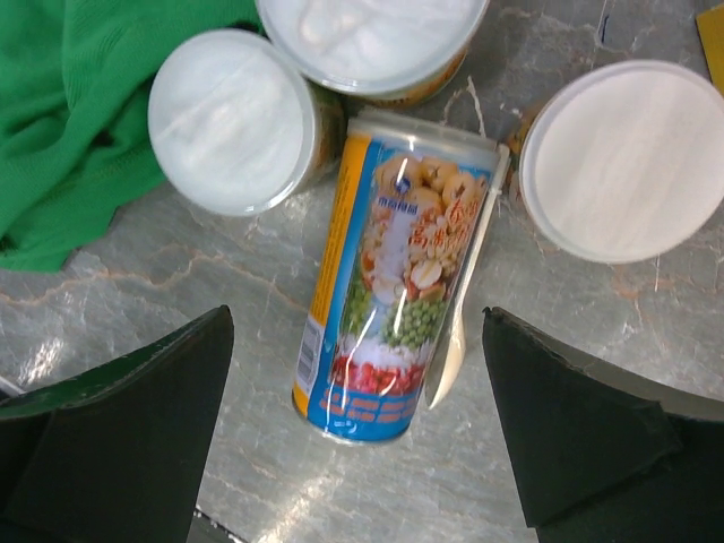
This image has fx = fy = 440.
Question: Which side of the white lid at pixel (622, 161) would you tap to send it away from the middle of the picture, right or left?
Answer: left

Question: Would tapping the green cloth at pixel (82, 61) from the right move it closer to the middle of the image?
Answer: no

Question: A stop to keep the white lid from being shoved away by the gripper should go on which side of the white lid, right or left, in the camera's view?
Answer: right

